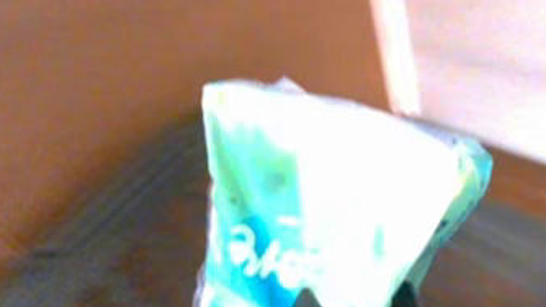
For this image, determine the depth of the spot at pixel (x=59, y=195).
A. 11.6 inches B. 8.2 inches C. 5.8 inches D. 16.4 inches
D.
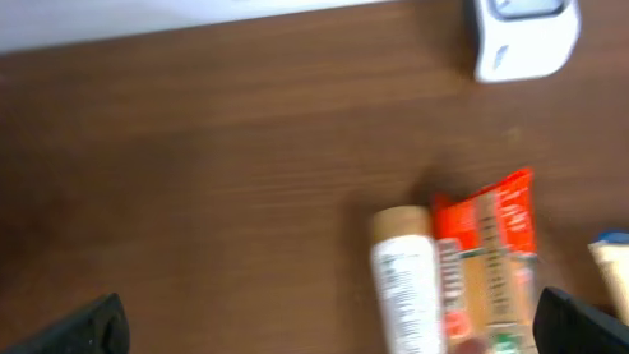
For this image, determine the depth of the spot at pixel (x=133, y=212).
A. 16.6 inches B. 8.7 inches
A.
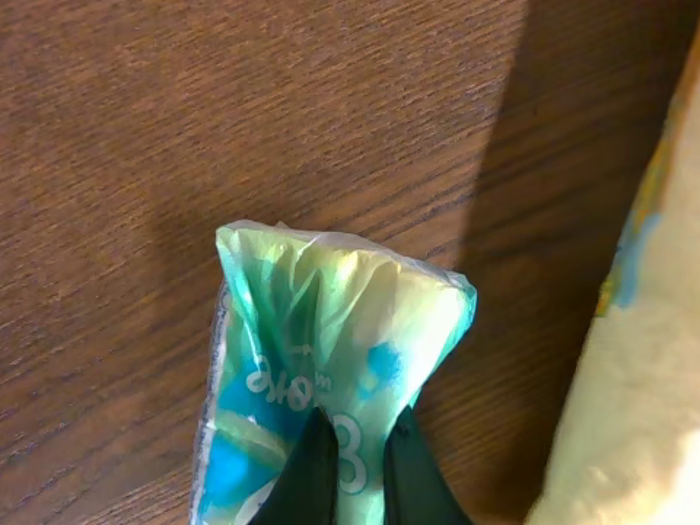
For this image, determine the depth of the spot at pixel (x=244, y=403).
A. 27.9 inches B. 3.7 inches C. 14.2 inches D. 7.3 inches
B.
